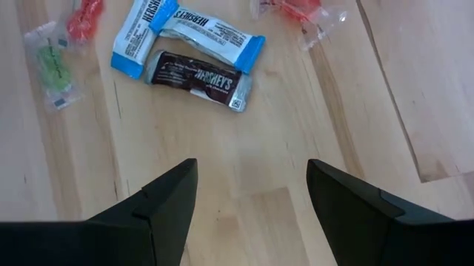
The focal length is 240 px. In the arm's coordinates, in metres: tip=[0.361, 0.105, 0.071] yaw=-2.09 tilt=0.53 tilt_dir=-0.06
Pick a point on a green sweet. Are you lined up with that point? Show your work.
Green sweet: at (54, 70)
Where the gripper would land: (275, 166)
Offset right in the image ≈ -0.200 m
Offset up in the image ≈ 0.087 m
Image right, in the arm's axes = (cos(yaw), sin(yaw)) = (cos(-2.09), sin(-2.09)) = (-0.496, -0.868)
Image up, in the arm's axes = (-sin(yaw), cos(yaw)) = (0.868, -0.496)
Move = offset right × image right + offset up × image up = -0.200 × (-0.496, -0.868) + 0.087 × (0.868, -0.496) = (0.175, 0.130) m
New position = tip + move = (0.361, 0.105) + (0.175, 0.130) = (0.536, 0.235) m
Distance to move = √(0.175² + 0.130²) = 0.218 m
Lined up (within 0.02 m)? 0.218 ≥ 0.02, so no
